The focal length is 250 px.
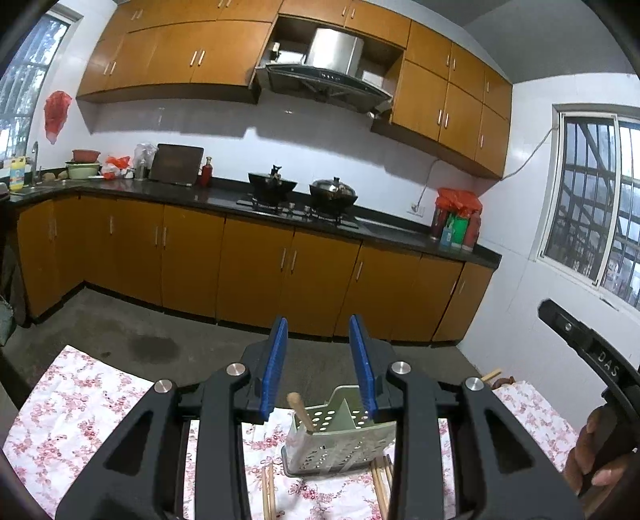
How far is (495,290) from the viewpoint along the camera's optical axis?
157.2 cm

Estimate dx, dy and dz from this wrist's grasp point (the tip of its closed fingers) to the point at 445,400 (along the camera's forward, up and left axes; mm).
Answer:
(-64, -13, -43)

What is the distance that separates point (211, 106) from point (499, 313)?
2703mm

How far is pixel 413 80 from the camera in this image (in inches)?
49.96

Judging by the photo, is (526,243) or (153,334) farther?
(526,243)

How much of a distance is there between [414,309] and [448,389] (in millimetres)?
1673

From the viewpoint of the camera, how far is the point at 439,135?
4.668 feet

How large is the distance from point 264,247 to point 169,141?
4.090ft

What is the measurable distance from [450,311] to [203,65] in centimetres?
244.2

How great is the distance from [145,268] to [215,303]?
1.678ft

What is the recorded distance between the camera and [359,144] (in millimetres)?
1741

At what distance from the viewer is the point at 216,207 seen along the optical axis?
3.994ft

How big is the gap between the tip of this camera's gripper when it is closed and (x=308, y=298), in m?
1.350

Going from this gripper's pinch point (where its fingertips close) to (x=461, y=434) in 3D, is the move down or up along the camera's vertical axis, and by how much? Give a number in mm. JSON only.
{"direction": "down", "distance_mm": 22}

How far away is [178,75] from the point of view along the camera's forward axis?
3.487 ft

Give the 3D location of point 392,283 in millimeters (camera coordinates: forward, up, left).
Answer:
(1503, -146, -461)

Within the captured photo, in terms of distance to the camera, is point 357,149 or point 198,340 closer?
point 198,340

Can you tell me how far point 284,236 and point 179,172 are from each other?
1037 mm

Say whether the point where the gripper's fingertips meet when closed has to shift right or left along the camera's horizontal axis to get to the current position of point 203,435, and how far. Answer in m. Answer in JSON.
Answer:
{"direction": "left", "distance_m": 0.032}

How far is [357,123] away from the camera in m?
1.688

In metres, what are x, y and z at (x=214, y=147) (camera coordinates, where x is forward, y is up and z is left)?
(1.599, 0.843, 0.788)

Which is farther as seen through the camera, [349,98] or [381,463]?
[349,98]

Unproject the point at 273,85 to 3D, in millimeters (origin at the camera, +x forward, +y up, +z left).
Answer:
(1368, 1199, 312)

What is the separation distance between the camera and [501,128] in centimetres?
142.9

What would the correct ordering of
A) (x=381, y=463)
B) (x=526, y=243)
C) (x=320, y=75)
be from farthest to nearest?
(x=526, y=243) > (x=320, y=75) > (x=381, y=463)

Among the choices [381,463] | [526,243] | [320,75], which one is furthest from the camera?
[526,243]

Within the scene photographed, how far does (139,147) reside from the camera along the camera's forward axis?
137.8 centimetres
